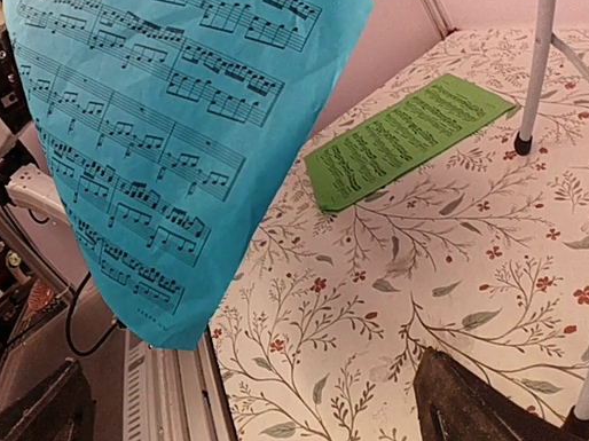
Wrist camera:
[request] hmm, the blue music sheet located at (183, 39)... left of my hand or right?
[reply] left
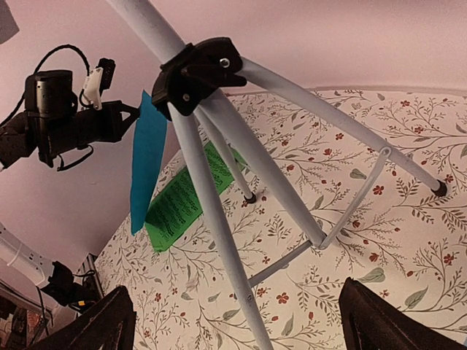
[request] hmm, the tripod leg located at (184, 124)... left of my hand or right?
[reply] left
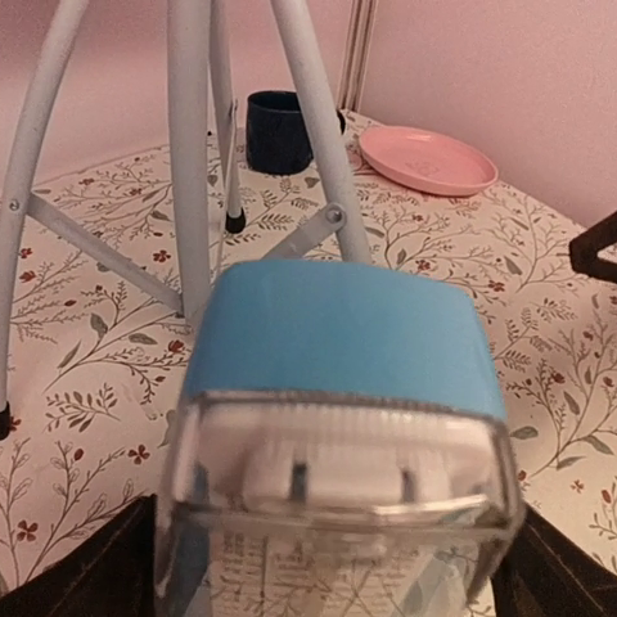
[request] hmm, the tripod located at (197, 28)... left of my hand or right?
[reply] left
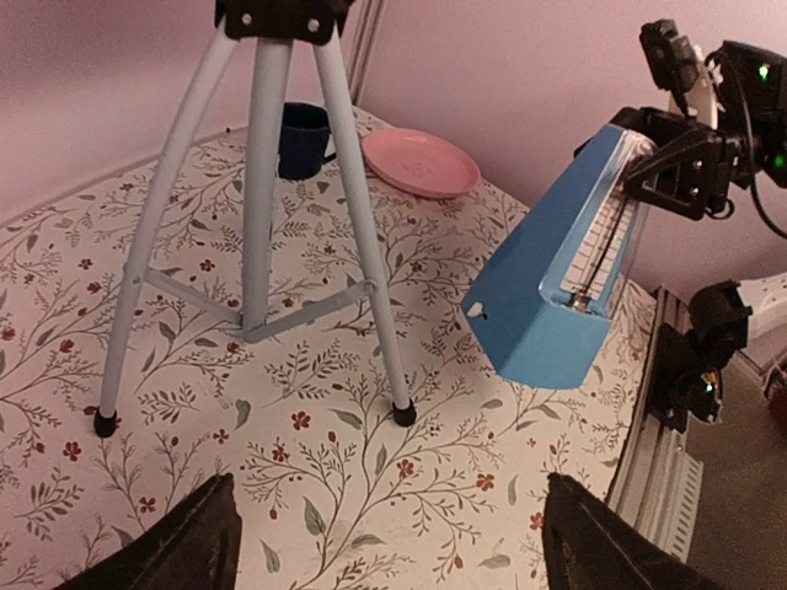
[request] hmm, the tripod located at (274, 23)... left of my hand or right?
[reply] left
